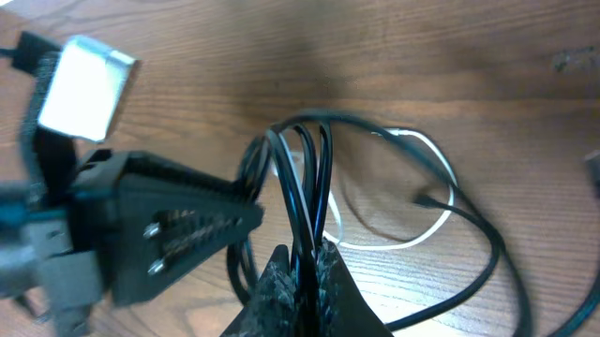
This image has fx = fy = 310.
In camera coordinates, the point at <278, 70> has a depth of 34 cm.
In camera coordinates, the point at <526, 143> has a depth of 23 cm.
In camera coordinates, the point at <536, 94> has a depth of 23 cm.
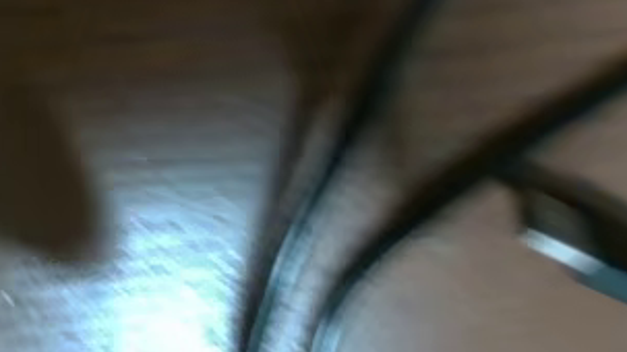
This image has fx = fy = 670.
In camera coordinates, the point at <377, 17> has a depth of 11 cm.
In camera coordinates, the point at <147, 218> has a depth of 11 cm.
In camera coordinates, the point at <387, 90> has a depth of 11 cm.
